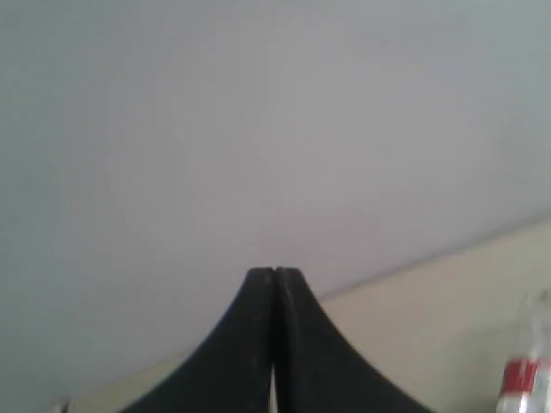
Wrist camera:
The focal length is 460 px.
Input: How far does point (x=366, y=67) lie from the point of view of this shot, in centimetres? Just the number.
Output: 53.9
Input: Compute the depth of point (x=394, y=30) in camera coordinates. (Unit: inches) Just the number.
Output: 20.6
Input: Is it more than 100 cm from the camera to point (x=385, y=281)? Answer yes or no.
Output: no
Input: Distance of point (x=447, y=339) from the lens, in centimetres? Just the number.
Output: 60.5
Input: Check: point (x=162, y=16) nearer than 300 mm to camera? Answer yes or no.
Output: no
